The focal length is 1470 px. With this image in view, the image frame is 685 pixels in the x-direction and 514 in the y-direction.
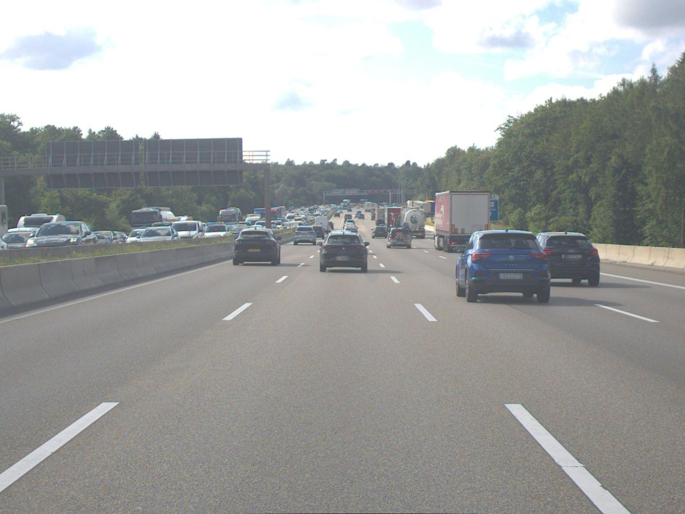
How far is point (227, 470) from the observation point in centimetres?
940

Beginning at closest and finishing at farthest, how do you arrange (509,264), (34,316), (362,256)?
(34,316)
(509,264)
(362,256)

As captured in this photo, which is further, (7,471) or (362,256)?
(362,256)

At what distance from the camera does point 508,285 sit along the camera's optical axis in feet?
97.0

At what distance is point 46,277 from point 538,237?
10.1m

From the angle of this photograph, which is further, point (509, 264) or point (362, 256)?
point (362, 256)

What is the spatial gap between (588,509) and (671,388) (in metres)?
6.50

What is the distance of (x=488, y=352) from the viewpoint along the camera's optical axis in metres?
18.4

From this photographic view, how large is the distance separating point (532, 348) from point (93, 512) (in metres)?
11.7

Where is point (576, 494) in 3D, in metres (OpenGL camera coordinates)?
(1.37, -1.38, -8.55)

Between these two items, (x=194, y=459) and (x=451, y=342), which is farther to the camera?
(x=451, y=342)

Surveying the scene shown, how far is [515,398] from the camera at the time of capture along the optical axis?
13.4 meters

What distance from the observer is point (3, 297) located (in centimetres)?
2648

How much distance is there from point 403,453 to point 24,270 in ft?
64.6

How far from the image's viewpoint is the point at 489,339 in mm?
20583

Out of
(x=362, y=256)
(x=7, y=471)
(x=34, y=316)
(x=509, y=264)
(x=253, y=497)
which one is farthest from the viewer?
(x=362, y=256)

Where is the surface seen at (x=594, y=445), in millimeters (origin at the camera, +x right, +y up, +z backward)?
(1808, -1338, -10498)

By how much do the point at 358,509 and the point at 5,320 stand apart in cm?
1705

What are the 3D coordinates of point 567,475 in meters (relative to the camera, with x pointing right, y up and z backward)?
(1.43, -1.37, -9.30)

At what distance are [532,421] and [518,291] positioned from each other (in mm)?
17826

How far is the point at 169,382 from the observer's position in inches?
583

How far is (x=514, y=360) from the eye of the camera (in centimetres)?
1738

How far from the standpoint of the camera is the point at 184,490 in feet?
28.3
